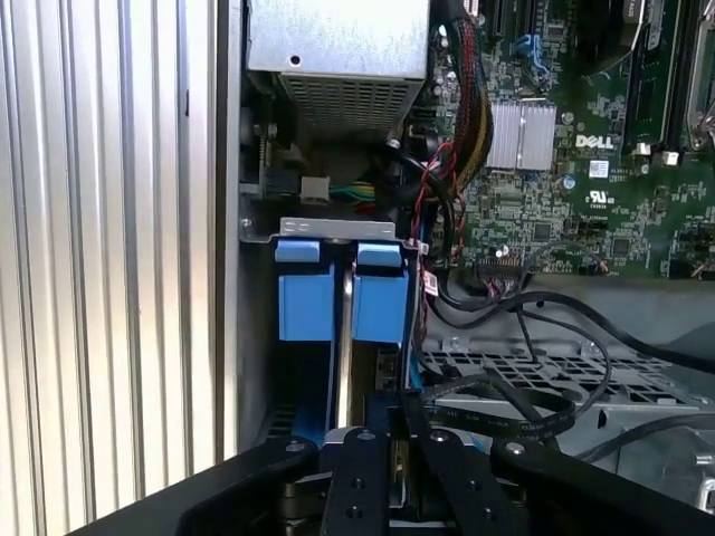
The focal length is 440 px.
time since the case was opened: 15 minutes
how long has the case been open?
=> 15 minutes
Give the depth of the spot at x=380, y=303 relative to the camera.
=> 175mm
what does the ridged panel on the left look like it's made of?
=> it looks like it's made of bare, shiny metal.
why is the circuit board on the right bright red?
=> it isn't red, it's green.
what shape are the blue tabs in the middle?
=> they're roughly rectangular, with flat faces.
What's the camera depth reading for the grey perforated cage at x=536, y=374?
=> 285mm
